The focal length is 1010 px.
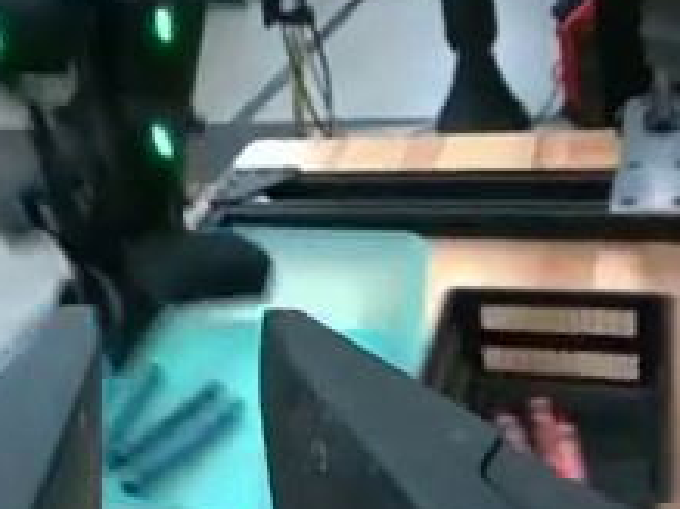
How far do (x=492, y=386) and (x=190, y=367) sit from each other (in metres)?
0.183

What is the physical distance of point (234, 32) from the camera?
4.225 metres

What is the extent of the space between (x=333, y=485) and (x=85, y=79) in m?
0.423

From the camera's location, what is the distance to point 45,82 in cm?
46.5

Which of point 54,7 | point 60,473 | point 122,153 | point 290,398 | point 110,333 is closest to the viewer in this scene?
point 60,473

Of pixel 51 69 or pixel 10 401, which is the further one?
pixel 51 69

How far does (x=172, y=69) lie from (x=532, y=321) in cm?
24.2

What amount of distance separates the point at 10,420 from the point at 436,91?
325.3 centimetres

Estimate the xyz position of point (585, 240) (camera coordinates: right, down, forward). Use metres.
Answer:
(0.156, -0.011, 0.729)

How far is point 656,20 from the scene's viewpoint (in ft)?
2.143

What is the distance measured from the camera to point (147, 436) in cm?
58.6

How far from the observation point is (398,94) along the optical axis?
3.306 metres

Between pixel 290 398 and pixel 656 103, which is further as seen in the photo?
pixel 656 103

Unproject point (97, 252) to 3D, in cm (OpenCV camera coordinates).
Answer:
(-12.2, 0.0, 49.8)

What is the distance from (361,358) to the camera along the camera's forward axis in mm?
96

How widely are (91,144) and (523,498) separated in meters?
0.435

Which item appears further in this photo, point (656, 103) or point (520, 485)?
point (656, 103)

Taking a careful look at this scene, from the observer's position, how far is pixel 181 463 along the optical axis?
22.27 inches

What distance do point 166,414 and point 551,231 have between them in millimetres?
298

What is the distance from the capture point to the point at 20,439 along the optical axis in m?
0.071

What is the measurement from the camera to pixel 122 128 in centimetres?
48.2

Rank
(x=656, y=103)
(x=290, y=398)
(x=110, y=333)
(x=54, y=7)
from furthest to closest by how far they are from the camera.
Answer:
(x=656, y=103) → (x=110, y=333) → (x=54, y=7) → (x=290, y=398)

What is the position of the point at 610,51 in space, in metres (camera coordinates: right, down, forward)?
(0.257, -0.203, 1.069)
